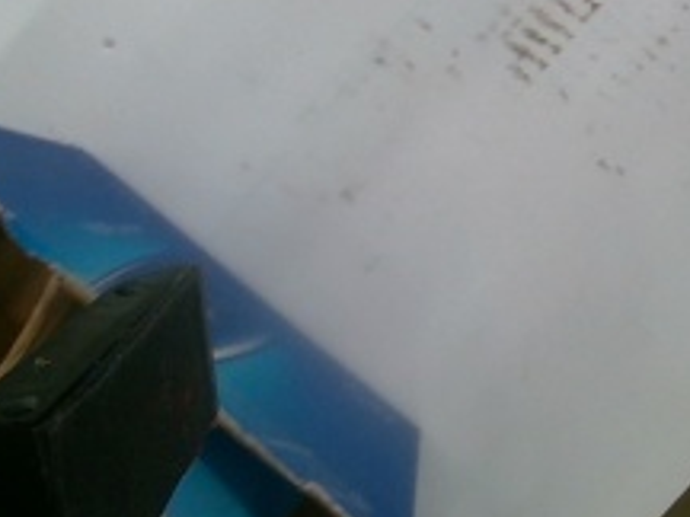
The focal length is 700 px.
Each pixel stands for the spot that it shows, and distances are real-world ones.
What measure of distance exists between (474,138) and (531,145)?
0.106 feet

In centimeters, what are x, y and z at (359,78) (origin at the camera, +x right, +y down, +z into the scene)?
(0.9, -10.0, 38.4)

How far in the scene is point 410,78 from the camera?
381 mm

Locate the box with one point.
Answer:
[301,400]

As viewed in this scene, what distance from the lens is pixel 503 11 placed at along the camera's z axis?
1.225ft

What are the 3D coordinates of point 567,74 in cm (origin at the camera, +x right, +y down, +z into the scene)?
(12.3, -10.2, 37.2)

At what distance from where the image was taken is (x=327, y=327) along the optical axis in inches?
15.44

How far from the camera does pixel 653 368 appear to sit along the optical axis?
14.80 inches

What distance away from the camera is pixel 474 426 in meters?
0.388

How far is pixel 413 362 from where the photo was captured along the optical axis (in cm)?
38.9

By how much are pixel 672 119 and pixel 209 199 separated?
0.859ft

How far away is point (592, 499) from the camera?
0.383 meters

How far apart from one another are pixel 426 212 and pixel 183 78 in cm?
15.3

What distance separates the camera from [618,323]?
1.235 feet

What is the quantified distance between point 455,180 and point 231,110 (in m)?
0.129
